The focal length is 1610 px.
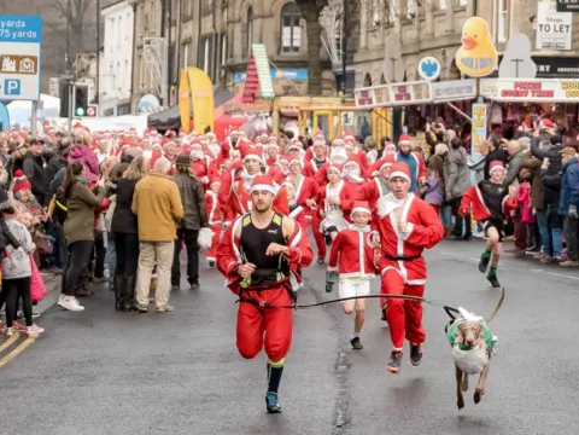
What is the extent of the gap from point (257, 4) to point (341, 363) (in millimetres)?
66661

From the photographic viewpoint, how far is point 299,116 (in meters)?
46.4

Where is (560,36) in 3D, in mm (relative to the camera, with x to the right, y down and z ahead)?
(7192, -4790, 42913)

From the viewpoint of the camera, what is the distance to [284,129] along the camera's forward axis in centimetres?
4822

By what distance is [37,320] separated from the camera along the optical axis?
18.1m

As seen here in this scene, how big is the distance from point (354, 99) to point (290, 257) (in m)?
35.8

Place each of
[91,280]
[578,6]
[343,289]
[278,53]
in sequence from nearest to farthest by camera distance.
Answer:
1. [343,289]
2. [91,280]
3. [578,6]
4. [278,53]

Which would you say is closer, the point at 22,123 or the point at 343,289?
the point at 343,289

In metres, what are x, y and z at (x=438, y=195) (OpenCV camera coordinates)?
(2.85, -0.43, 30.93)

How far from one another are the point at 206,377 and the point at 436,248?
1534cm

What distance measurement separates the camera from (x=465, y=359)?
36.7 feet

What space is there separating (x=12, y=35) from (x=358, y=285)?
806 cm

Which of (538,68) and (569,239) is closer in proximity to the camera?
(569,239)

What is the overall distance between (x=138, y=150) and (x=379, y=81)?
130 feet

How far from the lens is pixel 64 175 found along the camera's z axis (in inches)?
845

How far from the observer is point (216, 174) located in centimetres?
2864

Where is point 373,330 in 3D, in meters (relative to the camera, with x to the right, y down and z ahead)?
(0.87, 1.17, 16.78)

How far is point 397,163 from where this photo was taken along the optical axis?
45.8ft

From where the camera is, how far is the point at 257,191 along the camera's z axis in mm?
11810

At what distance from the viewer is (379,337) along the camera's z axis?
1615 centimetres

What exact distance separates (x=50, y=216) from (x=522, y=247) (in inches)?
394

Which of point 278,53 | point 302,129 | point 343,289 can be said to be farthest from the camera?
point 278,53

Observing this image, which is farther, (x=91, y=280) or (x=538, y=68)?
(x=538, y=68)
